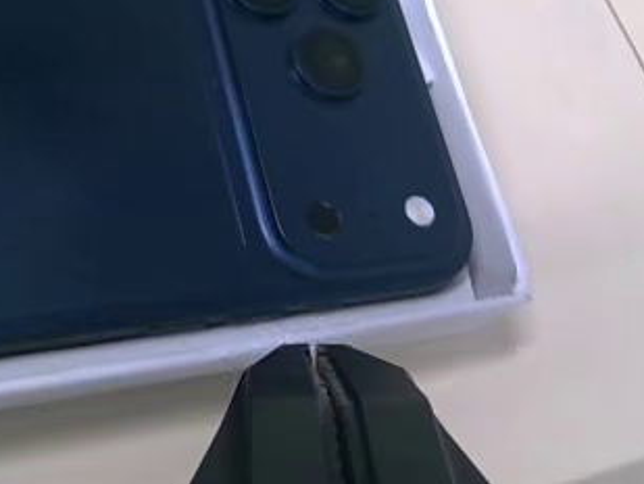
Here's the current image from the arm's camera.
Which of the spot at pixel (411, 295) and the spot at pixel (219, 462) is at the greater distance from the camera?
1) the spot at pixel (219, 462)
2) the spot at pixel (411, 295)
2
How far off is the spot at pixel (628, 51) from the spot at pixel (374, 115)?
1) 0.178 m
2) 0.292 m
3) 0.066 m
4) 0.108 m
4
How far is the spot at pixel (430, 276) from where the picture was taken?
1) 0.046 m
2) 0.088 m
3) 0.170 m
3
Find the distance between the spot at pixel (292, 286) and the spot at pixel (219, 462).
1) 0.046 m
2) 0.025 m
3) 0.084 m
3
